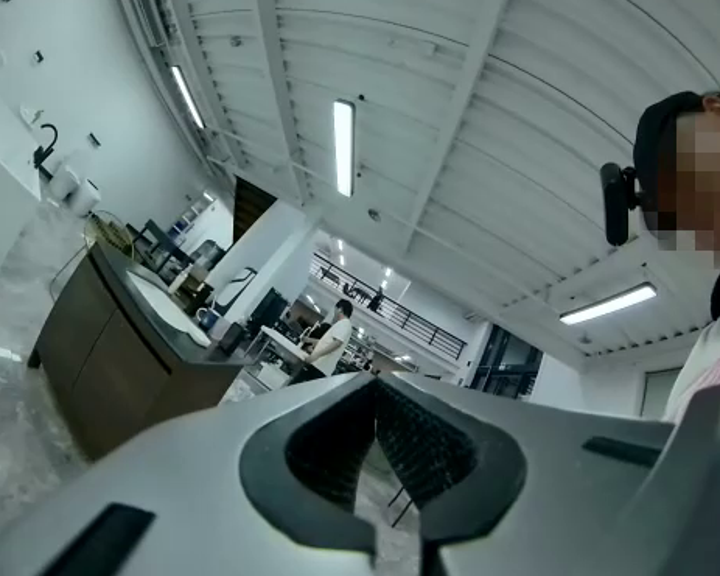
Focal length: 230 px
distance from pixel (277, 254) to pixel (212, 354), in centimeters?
around 276.6cm
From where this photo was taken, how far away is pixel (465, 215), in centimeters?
around 225.6cm
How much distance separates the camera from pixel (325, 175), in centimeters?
around 302.8cm
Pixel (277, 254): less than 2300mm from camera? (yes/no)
no
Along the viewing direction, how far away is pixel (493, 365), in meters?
around 5.794m
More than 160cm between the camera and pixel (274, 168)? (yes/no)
yes
